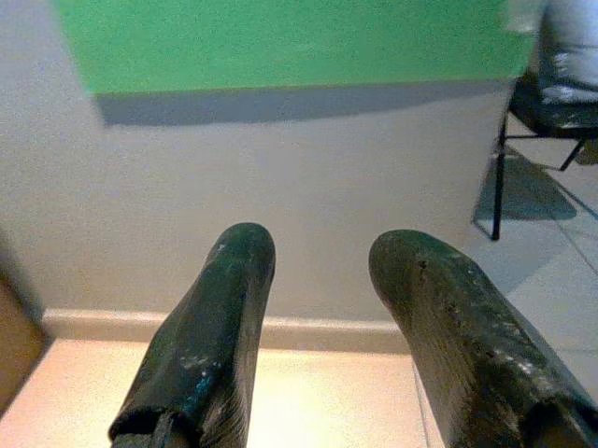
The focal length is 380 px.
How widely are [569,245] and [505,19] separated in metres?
0.830

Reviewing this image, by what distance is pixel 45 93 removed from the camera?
19.97 inches

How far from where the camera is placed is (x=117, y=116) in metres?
0.523

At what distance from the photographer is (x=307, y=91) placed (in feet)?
1.620

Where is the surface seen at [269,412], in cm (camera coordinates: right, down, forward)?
(-6.2, 38.2, 75.9)

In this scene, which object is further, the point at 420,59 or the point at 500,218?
the point at 500,218

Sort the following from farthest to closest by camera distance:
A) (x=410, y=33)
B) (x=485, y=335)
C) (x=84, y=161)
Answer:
(x=84, y=161)
(x=410, y=33)
(x=485, y=335)

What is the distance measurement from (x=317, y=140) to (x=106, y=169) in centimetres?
32.8

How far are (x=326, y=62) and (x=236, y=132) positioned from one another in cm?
15.7

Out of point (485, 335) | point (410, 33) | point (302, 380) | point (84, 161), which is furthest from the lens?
point (302, 380)

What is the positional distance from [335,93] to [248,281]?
46.1cm

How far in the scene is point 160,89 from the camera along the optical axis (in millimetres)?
483

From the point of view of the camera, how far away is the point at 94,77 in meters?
0.474

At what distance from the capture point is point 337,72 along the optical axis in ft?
1.534

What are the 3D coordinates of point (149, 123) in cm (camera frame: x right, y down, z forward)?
(-21.1, -13.6, 53.0)

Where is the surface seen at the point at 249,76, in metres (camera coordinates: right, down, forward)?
(-0.064, -0.180, 0.471)

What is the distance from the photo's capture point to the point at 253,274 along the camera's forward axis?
0.077m

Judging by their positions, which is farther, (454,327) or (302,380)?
(302,380)

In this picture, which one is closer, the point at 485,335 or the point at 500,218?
the point at 485,335

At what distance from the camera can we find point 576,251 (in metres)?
1.011

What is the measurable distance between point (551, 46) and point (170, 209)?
1.009 m

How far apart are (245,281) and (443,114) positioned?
509 mm

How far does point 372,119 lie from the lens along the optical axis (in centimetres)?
51.7
